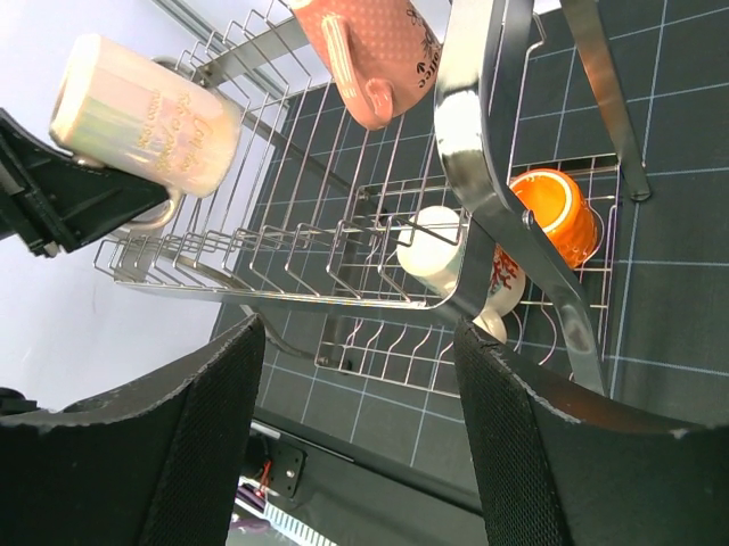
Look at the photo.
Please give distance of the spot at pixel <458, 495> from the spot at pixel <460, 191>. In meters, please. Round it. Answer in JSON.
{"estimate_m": 0.46}
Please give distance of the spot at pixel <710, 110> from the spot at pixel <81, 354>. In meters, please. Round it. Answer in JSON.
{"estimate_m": 1.01}
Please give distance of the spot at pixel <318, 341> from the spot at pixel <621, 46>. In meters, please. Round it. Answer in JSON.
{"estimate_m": 0.61}
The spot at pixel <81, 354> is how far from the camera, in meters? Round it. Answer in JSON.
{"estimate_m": 0.80}
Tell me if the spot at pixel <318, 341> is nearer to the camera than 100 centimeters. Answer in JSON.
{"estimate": true}
